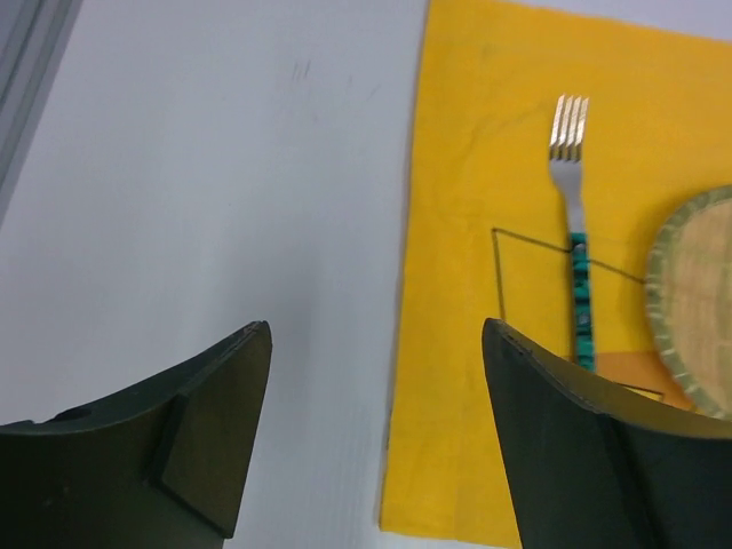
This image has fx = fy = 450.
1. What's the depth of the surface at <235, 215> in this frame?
Around 28.5 cm.
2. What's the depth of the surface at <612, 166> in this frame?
Around 31.9 cm.
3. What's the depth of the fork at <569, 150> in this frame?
Around 31.9 cm.
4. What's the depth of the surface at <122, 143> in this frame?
Around 29.1 cm.
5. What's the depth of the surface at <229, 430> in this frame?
Around 11.0 cm.
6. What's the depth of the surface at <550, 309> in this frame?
Around 28.7 cm.
